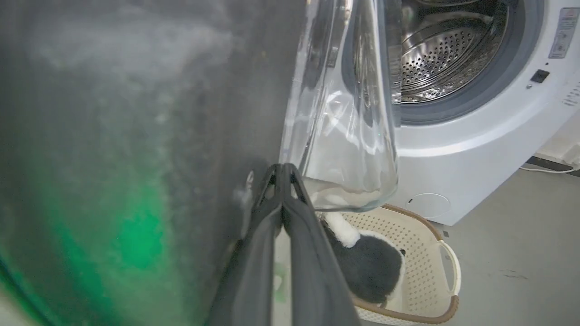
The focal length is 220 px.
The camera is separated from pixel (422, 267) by 50.0 cm.
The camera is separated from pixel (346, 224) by 49.5 cm.
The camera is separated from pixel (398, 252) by 47.5 cm.
